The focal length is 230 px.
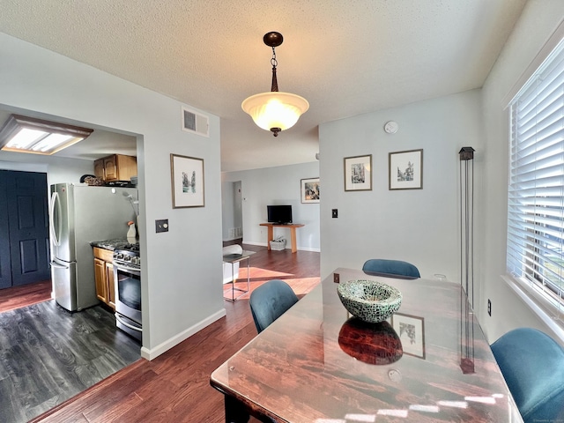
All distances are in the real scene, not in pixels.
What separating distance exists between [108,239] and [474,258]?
4.34 meters

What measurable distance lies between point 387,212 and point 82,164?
479 cm

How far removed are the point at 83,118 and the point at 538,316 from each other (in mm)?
2947

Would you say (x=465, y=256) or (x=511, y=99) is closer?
(x=511, y=99)

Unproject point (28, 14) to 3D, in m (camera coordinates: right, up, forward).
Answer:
(-1.31, 1.01, 1.19)

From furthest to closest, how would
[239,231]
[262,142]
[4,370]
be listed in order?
[239,231] > [262,142] > [4,370]

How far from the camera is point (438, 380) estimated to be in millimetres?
726

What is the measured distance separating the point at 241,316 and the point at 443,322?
222 cm

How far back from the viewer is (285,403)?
0.66 meters

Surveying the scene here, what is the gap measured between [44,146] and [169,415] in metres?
3.59

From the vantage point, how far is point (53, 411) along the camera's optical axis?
1.50 meters

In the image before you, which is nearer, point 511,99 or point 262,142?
point 511,99

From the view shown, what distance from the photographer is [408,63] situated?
168cm

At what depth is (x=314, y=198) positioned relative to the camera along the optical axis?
20.0ft

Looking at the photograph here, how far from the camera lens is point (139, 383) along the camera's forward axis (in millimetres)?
1742

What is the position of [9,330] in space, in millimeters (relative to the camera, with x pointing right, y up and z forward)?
(-2886, -1264, 2439)

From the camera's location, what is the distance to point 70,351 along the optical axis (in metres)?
2.12

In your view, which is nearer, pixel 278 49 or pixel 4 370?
pixel 278 49

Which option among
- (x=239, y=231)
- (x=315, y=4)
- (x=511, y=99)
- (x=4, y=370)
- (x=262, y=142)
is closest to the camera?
(x=315, y=4)

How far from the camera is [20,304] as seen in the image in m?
3.11

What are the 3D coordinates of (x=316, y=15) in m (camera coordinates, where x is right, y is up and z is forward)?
(0.19, 1.05, 1.23)

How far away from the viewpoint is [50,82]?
147 centimetres

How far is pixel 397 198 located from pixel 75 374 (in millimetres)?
3322
